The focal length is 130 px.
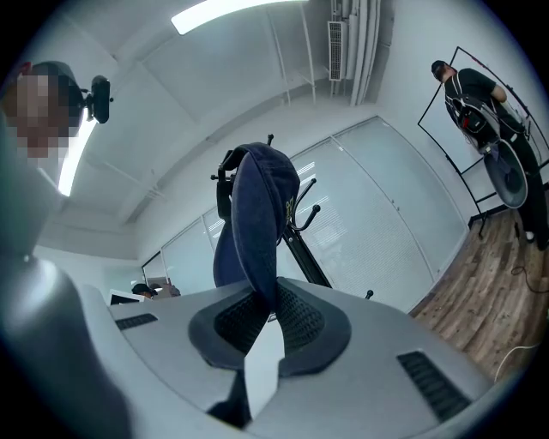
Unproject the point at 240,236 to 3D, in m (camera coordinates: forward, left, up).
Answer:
(0.085, 0.023, -0.014)

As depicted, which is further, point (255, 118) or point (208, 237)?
point (255, 118)

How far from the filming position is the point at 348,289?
43.88 inches

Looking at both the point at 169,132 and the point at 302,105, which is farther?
the point at 302,105

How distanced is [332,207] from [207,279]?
1.838 m

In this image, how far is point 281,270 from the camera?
1.339 m

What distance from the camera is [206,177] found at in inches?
77.98

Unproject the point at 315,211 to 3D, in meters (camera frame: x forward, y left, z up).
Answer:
(0.331, -0.107, 0.010)

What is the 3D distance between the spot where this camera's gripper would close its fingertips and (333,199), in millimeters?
1484

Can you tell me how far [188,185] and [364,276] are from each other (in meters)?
2.887

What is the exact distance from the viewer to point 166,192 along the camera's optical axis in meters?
2.158

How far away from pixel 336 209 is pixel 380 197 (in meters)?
0.576

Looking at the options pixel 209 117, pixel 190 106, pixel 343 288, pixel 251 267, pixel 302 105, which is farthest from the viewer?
pixel 302 105

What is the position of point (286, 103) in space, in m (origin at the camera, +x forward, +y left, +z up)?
(2.017, -0.222, 2.140)

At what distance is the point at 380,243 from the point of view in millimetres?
1151

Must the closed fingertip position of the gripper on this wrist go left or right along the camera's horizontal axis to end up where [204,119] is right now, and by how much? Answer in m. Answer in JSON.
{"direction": "left", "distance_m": 1.099}

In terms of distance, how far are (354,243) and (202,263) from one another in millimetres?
1917

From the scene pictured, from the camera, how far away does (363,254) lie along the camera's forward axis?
1174 mm

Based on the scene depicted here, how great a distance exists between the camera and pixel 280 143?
178.9 cm

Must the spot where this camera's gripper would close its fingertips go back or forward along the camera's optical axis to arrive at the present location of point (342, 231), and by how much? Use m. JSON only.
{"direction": "forward", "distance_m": 1.182}

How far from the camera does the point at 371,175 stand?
4.453 feet

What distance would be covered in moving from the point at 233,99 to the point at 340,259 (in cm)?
264.5

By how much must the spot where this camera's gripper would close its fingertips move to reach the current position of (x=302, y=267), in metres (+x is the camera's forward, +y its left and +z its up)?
(0.269, -0.092, -0.106)

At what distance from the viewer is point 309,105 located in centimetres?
187.4

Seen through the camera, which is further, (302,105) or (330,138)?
(302,105)

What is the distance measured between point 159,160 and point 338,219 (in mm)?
2908

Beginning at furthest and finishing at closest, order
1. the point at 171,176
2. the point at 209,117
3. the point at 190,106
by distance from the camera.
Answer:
1. the point at 171,176
2. the point at 209,117
3. the point at 190,106
